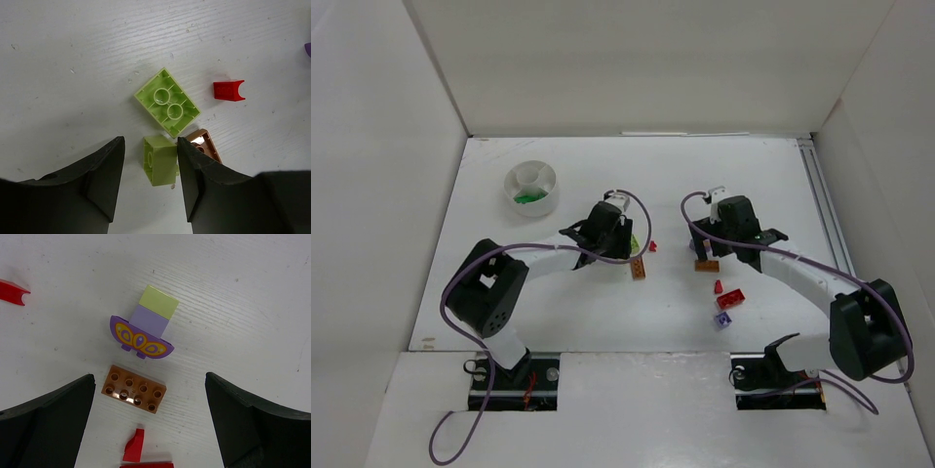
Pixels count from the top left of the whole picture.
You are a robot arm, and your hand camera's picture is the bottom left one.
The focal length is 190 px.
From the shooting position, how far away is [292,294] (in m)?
0.20

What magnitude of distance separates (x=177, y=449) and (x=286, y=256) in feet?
0.80

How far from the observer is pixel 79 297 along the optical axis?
195mm

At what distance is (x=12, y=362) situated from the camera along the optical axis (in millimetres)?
203

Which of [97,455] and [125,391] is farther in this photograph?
[97,455]

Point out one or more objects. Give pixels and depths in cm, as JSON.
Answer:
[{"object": "eight-stud brown brick", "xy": [133, 394], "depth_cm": 20.5}, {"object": "lilac brick", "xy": [149, 319], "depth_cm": 17.1}, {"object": "lime-yellow brick", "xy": [159, 302], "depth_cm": 16.9}]

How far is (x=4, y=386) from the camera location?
0.679 feet

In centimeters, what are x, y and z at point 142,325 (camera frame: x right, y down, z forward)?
(-1.2, -2.4, 17.2)

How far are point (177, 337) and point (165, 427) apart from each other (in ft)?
0.34

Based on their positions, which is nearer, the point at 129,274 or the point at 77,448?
the point at 77,448

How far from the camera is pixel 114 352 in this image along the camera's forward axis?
0.21 m

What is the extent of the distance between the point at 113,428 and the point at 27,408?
0.498 ft

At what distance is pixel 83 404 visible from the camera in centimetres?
12.4

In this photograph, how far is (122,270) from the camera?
0.19 m

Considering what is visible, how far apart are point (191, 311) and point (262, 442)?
0.504 feet

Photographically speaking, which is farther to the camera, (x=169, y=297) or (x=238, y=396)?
(x=169, y=297)

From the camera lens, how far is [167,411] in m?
0.22

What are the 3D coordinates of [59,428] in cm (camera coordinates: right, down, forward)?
(-4.8, 3.8, 9.5)
